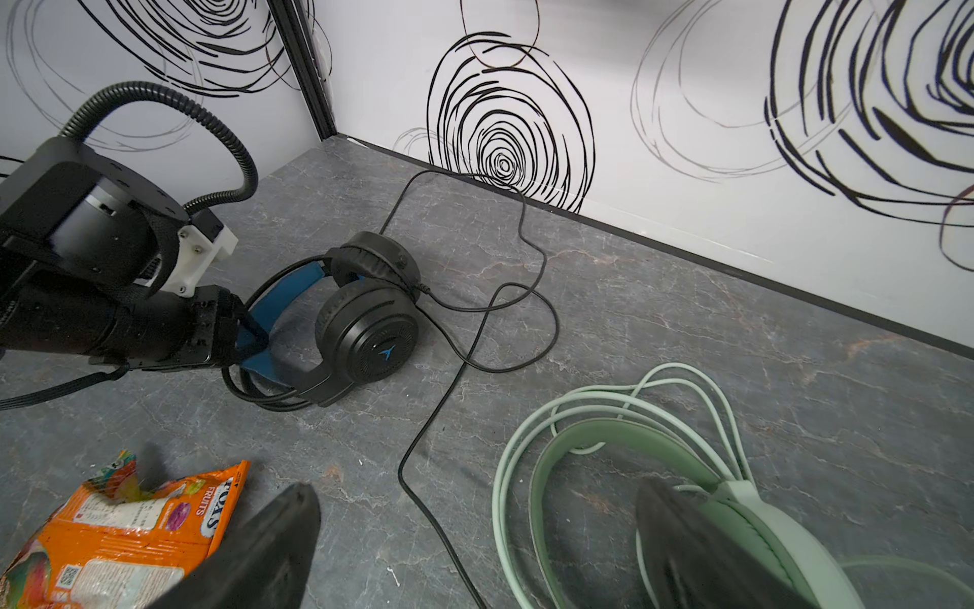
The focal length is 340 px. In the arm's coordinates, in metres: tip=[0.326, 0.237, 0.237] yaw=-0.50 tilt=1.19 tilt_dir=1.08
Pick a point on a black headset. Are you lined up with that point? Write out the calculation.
Black headset: at (363, 315)
Where the gripper would land if it went straight down: (484, 577)
Gap right in the picture ≈ -0.102 m
Gap up in the picture ≈ 0.172 m
Picture right, in the arm's axes = (cos(yaw), sin(yaw)) = (cos(-0.50), sin(-0.50)) = (0.878, -0.479)
Picture up, in the arm's axes = (-sin(yaw), cos(yaw)) = (0.479, 0.878)
Move = gap right * picture right + gap up * picture up = -0.102 * (0.878, -0.479) + 0.172 * (0.479, 0.878) = (-0.007, 0.200) m
New position = tip + move = (0.326, 0.237) + (-0.007, 0.200) = (0.319, 0.437) m
Distance to move = sqrt((-0.007)^2 + 0.200^2) = 0.200 m
Lined up (within 0.02 m)? 0.200 >= 0.02, so no
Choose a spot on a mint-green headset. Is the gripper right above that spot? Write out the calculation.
Mint-green headset: at (576, 446)
Where the gripper would land if it went straight down: (484, 577)
Gap right in the picture ≈ 0.083 m
Gap up in the picture ≈ 0.082 m
Picture right, in the arm's axes = (cos(yaw), sin(yaw)) = (cos(-0.50), sin(-0.50)) = (0.878, -0.479)
Picture up, in the arm's axes = (-sin(yaw), cos(yaw)) = (0.479, 0.878)
Move = gap right * picture right + gap up * picture up = 0.083 * (0.878, -0.479) + 0.082 * (0.479, 0.878) = (0.112, 0.032) m
New position = tip + move = (0.326, 0.237) + (0.112, 0.032) = (0.438, 0.269) m
Distance to move = sqrt(0.112^2 + 0.032^2) = 0.116 m
Lined up (within 0.02 m)? 0.116 >= 0.02, so no
